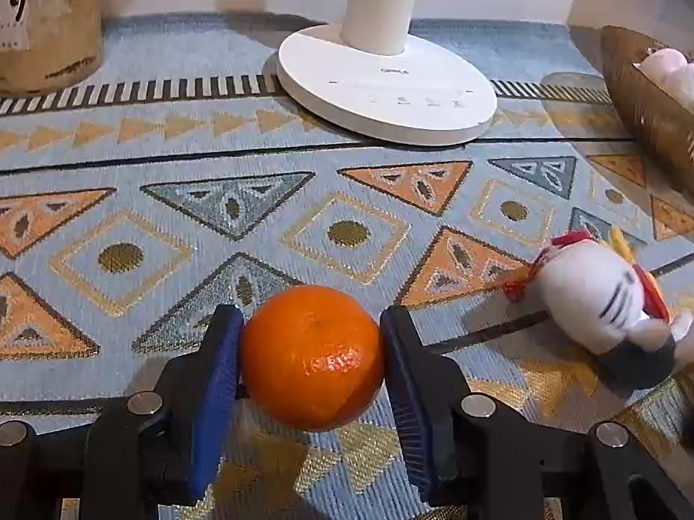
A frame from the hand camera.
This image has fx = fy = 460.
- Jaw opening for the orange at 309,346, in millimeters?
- 34mm
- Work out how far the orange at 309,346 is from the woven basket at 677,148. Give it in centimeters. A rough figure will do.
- 31cm
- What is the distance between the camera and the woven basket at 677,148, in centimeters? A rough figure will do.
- 25cm
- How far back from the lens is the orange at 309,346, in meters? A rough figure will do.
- 0.10m
